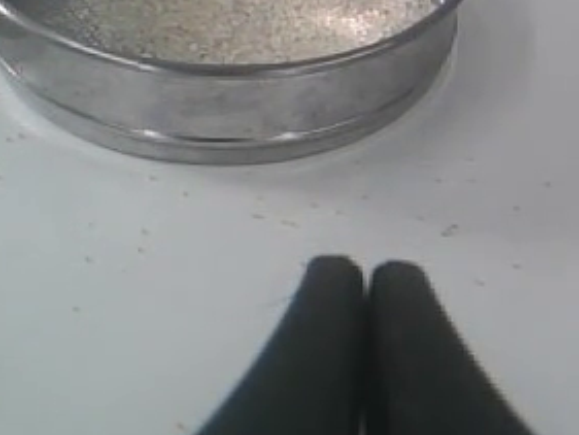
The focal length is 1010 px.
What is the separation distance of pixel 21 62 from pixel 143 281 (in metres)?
0.10

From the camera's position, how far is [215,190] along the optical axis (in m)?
0.37

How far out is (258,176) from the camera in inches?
14.64

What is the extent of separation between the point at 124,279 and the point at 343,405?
10.02 inches

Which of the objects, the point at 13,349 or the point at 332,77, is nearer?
the point at 13,349

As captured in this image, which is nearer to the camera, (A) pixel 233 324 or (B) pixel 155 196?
(A) pixel 233 324

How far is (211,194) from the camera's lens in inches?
14.35

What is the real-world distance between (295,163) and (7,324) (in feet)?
0.37

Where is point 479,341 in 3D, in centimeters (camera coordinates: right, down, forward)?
(5.9, 3.8, 32.4)

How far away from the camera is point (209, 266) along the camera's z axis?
34.1 cm

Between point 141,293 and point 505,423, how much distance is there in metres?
0.26

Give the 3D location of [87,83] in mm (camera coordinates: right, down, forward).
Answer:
(-70, -46, 354)

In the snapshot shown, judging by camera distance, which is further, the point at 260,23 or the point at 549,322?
the point at 260,23

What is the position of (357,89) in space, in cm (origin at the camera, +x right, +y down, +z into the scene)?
(2.4, -4.6, 36.2)

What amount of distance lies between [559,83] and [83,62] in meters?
0.20

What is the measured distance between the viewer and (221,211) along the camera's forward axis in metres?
0.36

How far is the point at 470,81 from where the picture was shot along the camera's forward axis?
41.6 cm

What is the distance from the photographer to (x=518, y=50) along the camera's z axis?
43.5cm

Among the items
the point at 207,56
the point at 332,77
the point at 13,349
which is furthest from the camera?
the point at 207,56

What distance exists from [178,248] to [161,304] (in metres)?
0.02

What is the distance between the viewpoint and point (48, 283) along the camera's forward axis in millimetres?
334

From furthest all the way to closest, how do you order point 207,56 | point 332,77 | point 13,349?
point 207,56, point 332,77, point 13,349

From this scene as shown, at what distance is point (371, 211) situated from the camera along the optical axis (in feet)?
1.19
